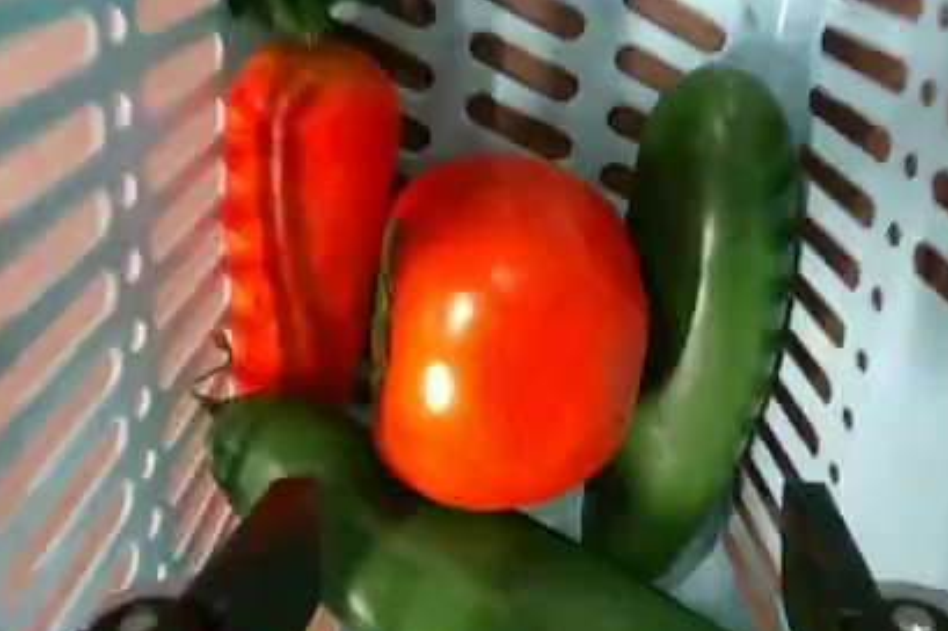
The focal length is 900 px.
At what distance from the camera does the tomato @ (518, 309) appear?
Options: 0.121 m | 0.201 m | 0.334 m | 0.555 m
0.201 m
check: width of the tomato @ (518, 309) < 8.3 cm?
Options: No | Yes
Yes
